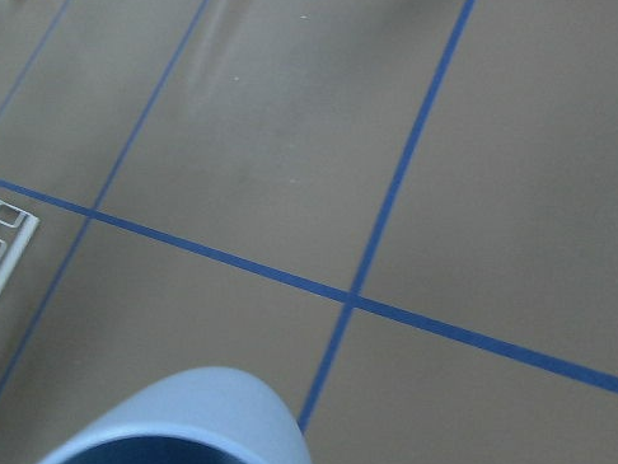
Query: closest to cam between the spot at pixel (50, 265) and the spot at pixel (466, 158)? Answer in a sentence.
Result: The nearer to the camera, of the spot at pixel (50, 265) and the spot at pixel (466, 158), is the spot at pixel (466, 158).
Query: Range to the spot at pixel (243, 263) (millimeters)? Answer in a sentence.
Result: Relative to the camera, the spot at pixel (243, 263) sits at a depth of 570 mm.
Query: What's the length of the vector from the spot at pixel (243, 136) to the spot at pixel (501, 462) (millimeters)? Answer in a sentence.
Result: The real-world distance between the spot at pixel (243, 136) and the spot at pixel (501, 462) is approximately 416 mm.
